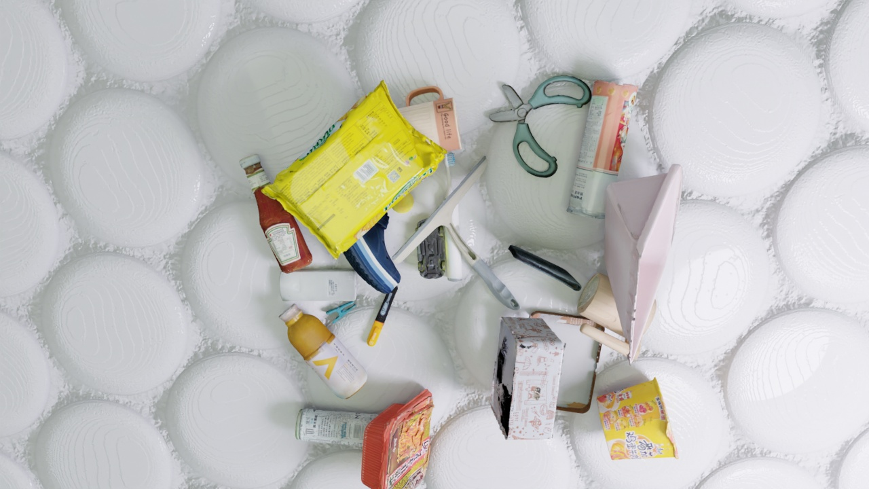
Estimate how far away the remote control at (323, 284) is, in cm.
109.9
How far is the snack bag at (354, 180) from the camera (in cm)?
94.0
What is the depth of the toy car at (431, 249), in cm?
107.2
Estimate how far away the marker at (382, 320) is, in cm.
110.8
